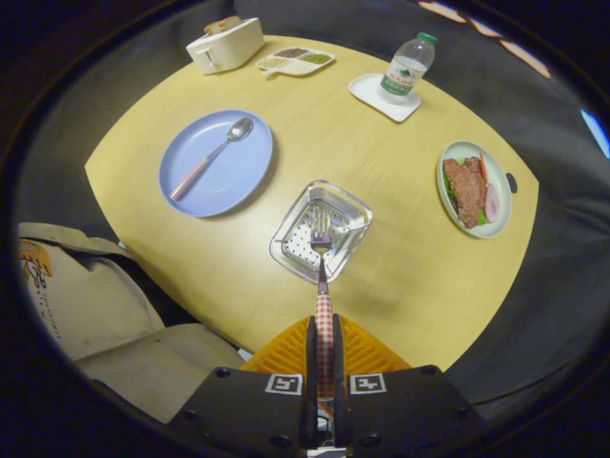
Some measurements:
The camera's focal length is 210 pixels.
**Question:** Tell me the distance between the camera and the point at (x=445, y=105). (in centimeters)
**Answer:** 30.4 cm

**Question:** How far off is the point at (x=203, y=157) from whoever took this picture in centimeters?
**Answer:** 31.6 cm

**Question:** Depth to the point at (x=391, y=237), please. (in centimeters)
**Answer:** 29.7 cm

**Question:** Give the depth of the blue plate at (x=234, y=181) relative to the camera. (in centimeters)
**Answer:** 31.0 cm

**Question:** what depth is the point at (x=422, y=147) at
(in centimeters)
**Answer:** 30.3 cm

